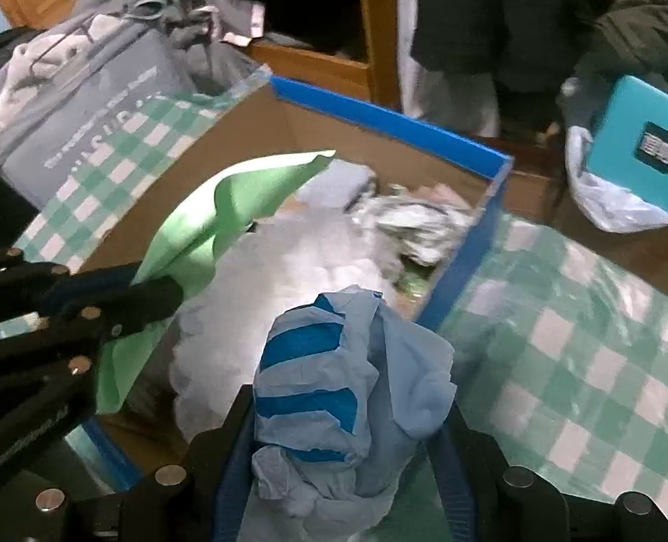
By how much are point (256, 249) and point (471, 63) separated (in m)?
0.446

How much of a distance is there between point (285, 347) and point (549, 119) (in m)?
0.873

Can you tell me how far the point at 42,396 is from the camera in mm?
92

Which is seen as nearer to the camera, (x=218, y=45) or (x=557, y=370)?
(x=557, y=370)

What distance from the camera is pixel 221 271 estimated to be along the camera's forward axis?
0.781 ft

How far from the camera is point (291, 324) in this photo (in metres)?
0.104

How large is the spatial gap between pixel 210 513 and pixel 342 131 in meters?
0.328

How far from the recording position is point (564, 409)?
269mm

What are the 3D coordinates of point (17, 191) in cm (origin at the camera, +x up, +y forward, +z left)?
(13.0, 50.1, 48.9)

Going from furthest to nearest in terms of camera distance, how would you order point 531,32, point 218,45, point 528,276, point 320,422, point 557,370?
point 218,45
point 531,32
point 528,276
point 557,370
point 320,422

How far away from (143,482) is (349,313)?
63mm

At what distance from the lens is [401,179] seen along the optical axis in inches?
13.72

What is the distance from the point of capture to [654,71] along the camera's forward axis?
0.325m

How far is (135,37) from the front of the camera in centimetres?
52.3

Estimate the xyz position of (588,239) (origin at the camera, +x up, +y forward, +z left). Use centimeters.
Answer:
(5.2, 54.7, -38.3)

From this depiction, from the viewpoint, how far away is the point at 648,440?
24.6cm

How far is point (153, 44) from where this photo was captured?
21.74 inches

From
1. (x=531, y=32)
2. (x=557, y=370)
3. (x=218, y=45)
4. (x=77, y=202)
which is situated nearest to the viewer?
(x=557, y=370)

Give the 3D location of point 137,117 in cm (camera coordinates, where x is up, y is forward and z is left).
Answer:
(23.4, 55.1, 29.7)

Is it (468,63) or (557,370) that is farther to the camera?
(468,63)

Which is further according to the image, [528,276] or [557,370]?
[528,276]

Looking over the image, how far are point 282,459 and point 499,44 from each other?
0.583 m

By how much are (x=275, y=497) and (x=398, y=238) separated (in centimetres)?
19.2
